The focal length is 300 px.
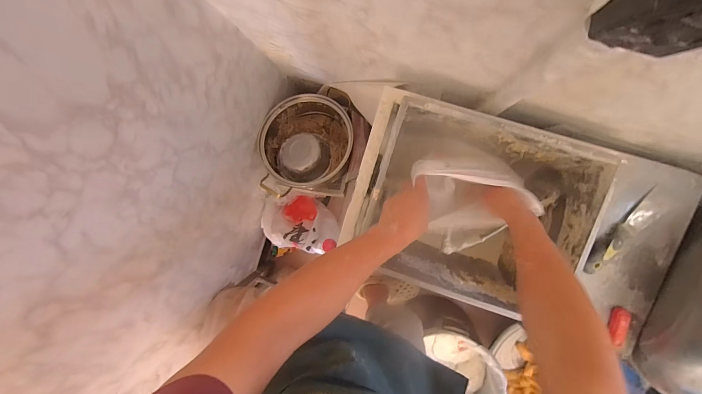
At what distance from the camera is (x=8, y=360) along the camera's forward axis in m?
0.418

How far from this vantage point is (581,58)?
12.82 inches

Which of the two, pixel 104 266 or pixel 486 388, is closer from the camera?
pixel 104 266

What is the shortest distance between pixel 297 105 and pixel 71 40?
0.621 m

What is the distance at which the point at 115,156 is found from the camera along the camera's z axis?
1.498 ft

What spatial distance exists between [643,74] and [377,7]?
31.3cm

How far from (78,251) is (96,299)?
0.119 m

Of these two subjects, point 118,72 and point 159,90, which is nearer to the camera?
point 118,72

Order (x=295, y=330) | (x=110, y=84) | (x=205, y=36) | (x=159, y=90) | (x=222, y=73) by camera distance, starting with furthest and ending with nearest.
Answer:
(x=222, y=73)
(x=205, y=36)
(x=159, y=90)
(x=110, y=84)
(x=295, y=330)

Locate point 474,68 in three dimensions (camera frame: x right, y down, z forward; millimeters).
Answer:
(190, -197, 456)

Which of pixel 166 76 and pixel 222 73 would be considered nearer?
pixel 166 76

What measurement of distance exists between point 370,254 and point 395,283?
86.6 cm

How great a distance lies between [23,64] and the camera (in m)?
0.321

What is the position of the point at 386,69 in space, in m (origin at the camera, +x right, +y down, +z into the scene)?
(0.072, -0.256, 0.599)

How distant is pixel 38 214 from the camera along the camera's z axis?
384mm

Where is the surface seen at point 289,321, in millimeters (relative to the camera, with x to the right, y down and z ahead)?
(-72, 146, 349)

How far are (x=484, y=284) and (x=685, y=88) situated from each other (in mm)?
468

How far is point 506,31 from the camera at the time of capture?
1.111 ft

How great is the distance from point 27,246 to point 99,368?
0.343m

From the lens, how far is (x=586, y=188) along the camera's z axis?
1.823 feet

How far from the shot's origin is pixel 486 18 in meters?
0.327

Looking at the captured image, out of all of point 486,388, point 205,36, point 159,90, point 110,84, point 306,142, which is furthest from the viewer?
point 486,388

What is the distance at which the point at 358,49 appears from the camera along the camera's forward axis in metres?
0.540
